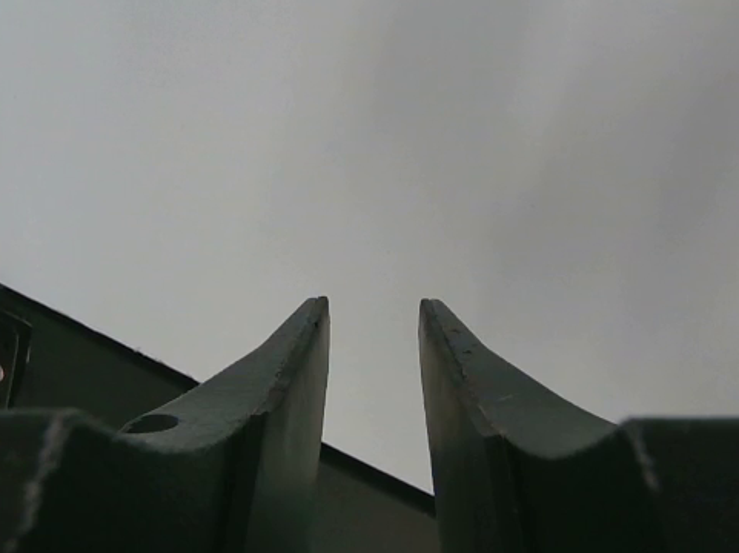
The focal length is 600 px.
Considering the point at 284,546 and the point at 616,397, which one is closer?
the point at 284,546

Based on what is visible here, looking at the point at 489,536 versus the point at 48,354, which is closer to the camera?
the point at 489,536

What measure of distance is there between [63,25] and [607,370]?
1.209 feet

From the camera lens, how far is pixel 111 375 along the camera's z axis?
1.267 ft

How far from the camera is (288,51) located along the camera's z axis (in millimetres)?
312

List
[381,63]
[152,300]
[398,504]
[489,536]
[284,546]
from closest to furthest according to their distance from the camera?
1. [489,536]
2. [284,546]
3. [381,63]
4. [398,504]
5. [152,300]

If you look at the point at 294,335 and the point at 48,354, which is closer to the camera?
the point at 294,335

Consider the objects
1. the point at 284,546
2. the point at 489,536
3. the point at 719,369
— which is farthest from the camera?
the point at 719,369

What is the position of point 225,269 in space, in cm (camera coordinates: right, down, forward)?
(-8.3, -0.4, 34.6)

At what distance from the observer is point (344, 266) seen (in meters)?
0.319

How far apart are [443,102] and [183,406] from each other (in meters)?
0.235

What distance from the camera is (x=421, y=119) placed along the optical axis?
0.292 m

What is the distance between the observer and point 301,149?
1.041 feet

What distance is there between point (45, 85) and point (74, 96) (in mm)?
25

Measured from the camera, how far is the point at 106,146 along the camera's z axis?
36.4 cm

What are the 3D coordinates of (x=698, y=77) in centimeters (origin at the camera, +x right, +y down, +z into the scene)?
(14.0, -8.4, 24.7)

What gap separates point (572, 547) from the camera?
4.5 cm

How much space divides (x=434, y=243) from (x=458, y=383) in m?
0.210

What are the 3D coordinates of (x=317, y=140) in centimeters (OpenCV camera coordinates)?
(-2.7, -7.2, 31.4)

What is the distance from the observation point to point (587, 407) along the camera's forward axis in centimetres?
28.6

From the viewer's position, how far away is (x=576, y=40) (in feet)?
0.858

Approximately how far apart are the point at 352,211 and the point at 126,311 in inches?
6.53

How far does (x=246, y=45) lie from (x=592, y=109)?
0.183m
